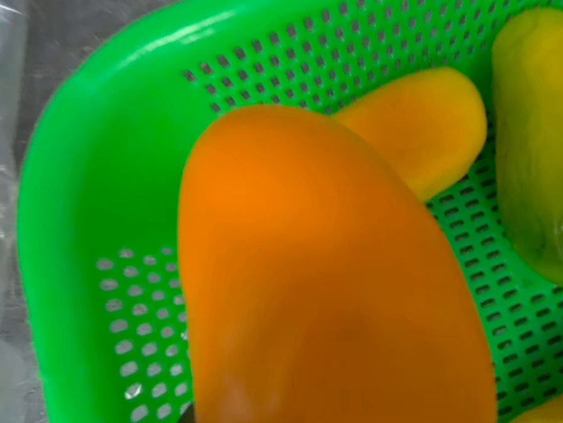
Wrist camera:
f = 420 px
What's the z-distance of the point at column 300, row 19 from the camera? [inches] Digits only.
5.8

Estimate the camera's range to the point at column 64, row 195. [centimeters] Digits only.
15.9

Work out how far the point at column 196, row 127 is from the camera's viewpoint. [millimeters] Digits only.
180

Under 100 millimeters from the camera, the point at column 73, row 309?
No

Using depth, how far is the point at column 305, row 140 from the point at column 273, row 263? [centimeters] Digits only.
2.4

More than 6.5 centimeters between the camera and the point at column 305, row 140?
Yes

